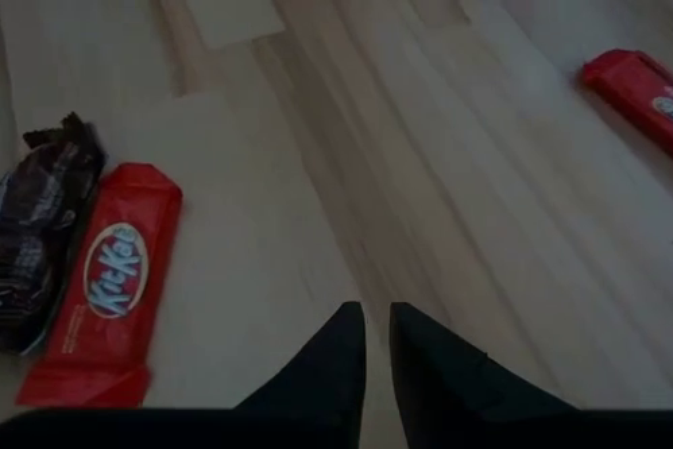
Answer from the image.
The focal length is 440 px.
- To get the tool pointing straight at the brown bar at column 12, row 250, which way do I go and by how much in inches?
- In its own frame, the gripper should go toward the brown bar at column 12, row 250 by 4.8 inches left and 0.1 inches up.
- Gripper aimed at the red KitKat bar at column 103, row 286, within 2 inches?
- no
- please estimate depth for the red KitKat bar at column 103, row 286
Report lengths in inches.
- The distance between the lens and the red KitKat bar at column 103, row 286 is 6.1 inches.
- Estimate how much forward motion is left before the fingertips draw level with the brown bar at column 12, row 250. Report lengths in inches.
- To be level with the brown bar at column 12, row 250, the gripper must still advance 1.6 inches.
